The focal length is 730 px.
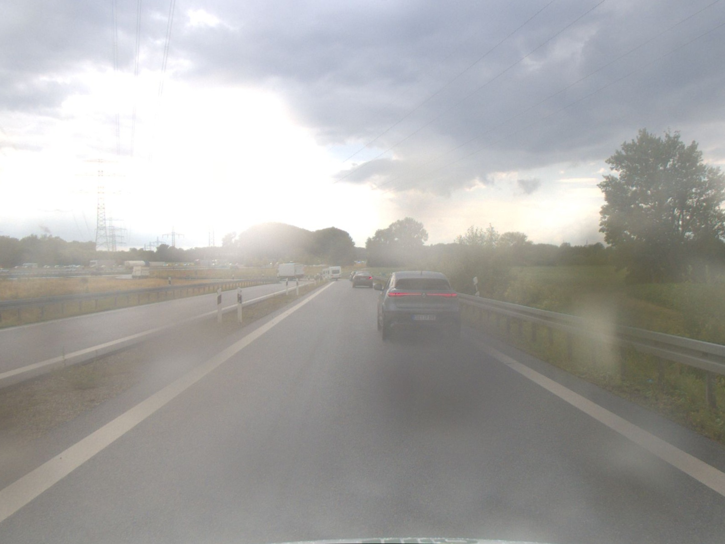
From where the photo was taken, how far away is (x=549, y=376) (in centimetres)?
1066

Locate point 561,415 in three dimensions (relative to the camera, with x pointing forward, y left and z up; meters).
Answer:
(7.85, -2.15, -1.48)

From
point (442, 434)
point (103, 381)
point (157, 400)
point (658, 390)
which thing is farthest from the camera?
point (103, 381)

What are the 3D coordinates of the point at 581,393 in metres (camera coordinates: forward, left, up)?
(9.31, -2.80, -1.48)

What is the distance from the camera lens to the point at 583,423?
7.42 m

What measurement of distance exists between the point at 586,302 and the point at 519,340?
9.10 m

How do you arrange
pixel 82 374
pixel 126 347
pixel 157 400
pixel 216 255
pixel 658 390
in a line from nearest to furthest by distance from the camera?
pixel 157 400
pixel 658 390
pixel 82 374
pixel 126 347
pixel 216 255

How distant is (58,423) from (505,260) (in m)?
33.2

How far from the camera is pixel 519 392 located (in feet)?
30.9

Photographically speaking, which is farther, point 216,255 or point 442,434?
point 216,255

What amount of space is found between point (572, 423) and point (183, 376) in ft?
17.9

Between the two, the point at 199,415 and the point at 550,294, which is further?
the point at 550,294

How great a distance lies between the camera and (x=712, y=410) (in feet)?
25.4

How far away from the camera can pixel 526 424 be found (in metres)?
7.37

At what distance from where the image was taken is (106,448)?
6391 mm

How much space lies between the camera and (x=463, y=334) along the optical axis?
49.7 ft

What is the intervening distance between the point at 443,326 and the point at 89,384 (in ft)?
24.4

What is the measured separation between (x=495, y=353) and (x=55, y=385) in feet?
25.2

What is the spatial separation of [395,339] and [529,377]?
4.81m

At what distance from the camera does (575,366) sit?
39.7ft

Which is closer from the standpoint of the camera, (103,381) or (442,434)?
(442,434)

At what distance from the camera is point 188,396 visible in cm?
900

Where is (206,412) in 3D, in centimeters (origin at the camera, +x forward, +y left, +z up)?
(804, 170, -146)
